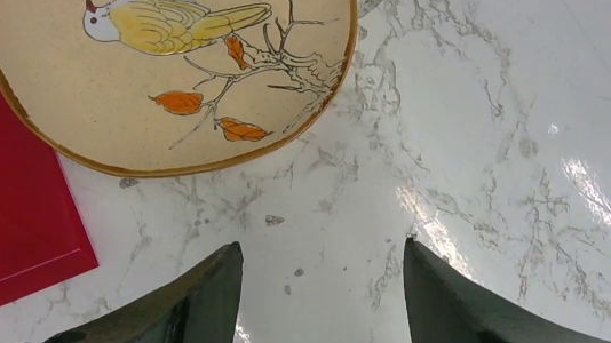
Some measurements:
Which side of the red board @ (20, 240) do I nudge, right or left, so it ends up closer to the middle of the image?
left
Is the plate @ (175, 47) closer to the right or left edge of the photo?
left
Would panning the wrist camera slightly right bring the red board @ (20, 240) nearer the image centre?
no
